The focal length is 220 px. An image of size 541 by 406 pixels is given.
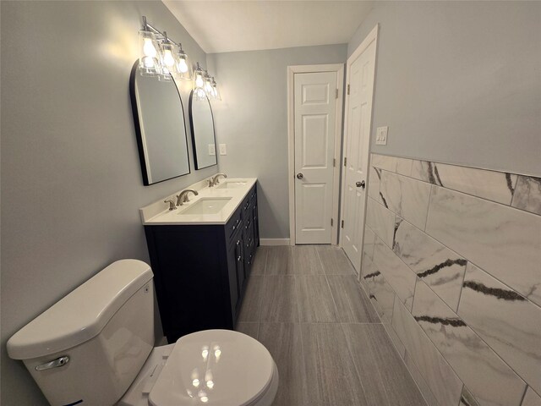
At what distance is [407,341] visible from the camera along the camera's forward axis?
1311 mm

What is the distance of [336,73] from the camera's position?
2.41 m

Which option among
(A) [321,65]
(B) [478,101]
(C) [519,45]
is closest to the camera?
(C) [519,45]

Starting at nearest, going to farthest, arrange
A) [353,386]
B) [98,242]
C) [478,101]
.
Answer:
1. [478,101]
2. [98,242]
3. [353,386]

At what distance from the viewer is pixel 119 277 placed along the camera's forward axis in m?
0.91

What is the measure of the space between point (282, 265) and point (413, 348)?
4.65 feet

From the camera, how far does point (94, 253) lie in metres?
0.98

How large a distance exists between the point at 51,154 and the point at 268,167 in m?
2.10

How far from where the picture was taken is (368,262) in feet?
6.27

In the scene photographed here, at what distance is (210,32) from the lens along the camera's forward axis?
6.64 feet

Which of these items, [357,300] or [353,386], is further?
[357,300]

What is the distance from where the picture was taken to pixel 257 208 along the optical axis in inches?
112

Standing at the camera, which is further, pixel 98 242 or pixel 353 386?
pixel 353 386

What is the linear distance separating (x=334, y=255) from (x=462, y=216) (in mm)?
1886

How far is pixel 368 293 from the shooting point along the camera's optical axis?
1902mm

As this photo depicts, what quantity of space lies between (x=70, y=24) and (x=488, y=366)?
6.75ft

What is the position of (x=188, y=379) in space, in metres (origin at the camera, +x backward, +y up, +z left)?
(-0.81, -0.65, 0.30)

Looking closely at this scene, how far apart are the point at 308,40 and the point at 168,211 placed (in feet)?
7.17

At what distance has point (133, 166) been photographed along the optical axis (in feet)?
4.13

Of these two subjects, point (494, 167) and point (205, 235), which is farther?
point (205, 235)

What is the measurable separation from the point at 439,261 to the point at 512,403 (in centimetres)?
48

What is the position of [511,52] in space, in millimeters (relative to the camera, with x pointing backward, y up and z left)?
(-687, 472, -756)

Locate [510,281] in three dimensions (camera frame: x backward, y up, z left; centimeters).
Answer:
(-70, -25, -76)
